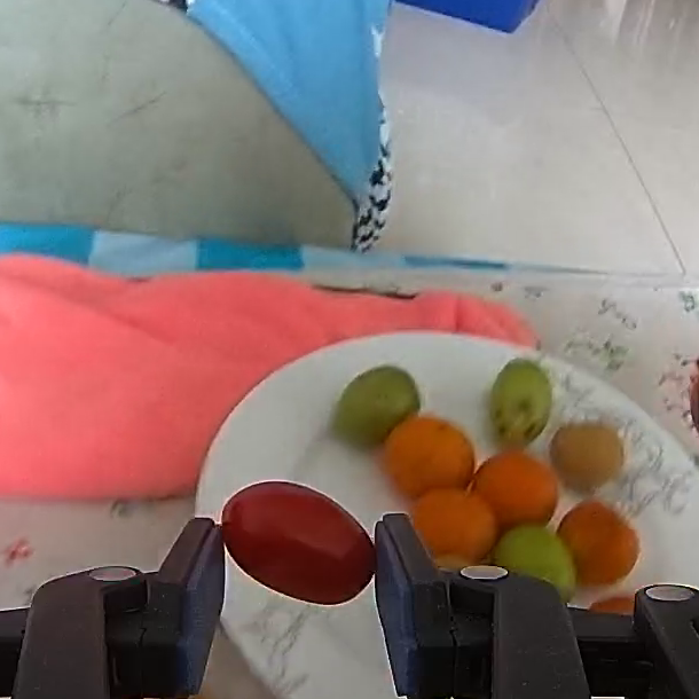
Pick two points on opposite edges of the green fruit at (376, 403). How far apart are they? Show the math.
Physical size ~ 3.6 cm
Opposite edges: (338, 436), (409, 376)
Size in the image = sqrt((409 - 338)**2 + (436 - 376)**2) = 93 px
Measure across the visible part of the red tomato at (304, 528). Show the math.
Physical size ~ 1.8 cm
Opposite edges: (274, 590), (322, 495)
Size in the image = sqrt((322 - 274)**2 + (590 - 495)**2) = 106 px
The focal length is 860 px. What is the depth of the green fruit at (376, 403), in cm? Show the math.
Depth = focal length * physical size / size in the image = 860 * 3.6 / 93 = 33.3 cm
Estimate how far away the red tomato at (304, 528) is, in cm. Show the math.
Depth = focal length * physical size / size in the image = 860 * 1.8 / 106 = 14.6 cm
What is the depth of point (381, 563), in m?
0.131
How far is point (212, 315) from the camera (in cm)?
36.3
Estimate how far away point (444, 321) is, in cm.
38.8
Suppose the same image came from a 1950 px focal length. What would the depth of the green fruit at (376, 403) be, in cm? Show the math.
Depth = focal length * physical size / size in the image = 1950 * 3.6 / 93 = 75.5 cm
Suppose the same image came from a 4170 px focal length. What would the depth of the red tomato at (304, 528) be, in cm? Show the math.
Depth = focal length * physical size / size in the image = 4170 * 1.8 / 106 = 70.8 cm
